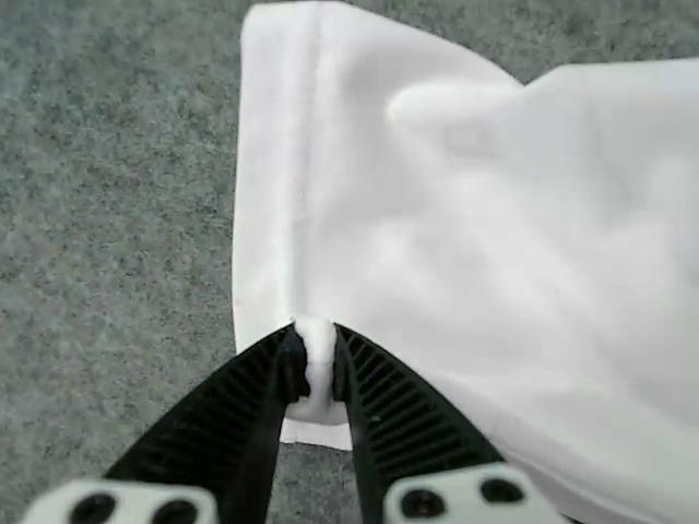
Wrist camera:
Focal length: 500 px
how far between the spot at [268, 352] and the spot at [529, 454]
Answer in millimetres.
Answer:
About 75 millimetres apart.
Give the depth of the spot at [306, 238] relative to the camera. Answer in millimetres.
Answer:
I'd estimate 151 millimetres.
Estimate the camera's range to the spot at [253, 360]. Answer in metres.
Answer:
Its depth is about 0.112 metres.
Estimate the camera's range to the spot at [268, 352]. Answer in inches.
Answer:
Looks like 4.6 inches.
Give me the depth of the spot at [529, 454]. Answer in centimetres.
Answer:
13.2 centimetres, roughly.
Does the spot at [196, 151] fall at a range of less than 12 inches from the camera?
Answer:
Yes
